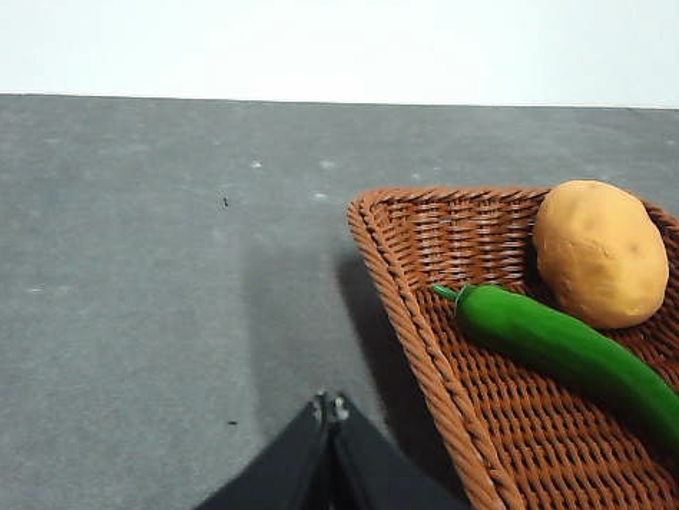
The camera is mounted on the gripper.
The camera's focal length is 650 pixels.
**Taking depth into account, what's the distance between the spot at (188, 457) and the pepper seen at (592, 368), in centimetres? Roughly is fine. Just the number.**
19

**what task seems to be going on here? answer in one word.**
picking

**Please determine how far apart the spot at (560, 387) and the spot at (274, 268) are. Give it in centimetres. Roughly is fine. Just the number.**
19

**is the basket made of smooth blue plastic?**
no, it's brown and woven

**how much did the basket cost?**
i can't tell the price of the basket from a photo.

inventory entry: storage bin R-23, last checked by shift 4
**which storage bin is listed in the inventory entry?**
the entry lists storage bin R-23.

